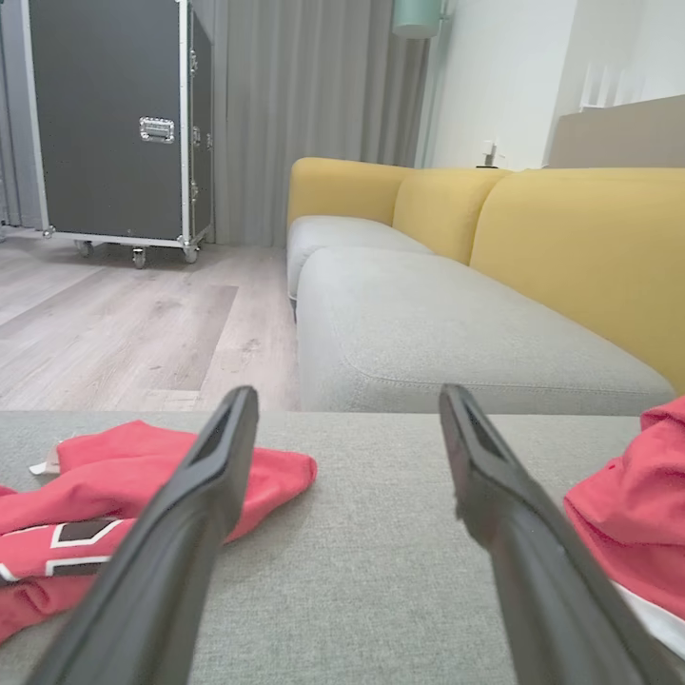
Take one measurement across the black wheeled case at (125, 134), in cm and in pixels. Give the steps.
Physical size ≈ 71.9 cm
Edge pixels: (39, 134), (194, 134)
Apparent size = 194 - 39 = 155 px
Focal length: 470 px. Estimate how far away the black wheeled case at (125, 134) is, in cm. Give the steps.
Depth = focal length * physical size / apparent size = 470 * 71.9 / 155 = 218.0 cm
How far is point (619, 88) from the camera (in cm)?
167.4
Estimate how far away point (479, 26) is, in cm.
242.2
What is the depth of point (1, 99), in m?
2.902
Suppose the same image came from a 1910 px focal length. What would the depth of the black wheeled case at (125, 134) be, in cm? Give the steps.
Depth = focal length * physical size / apparent size = 1910 * 71.9 / 155 = 886.0 cm
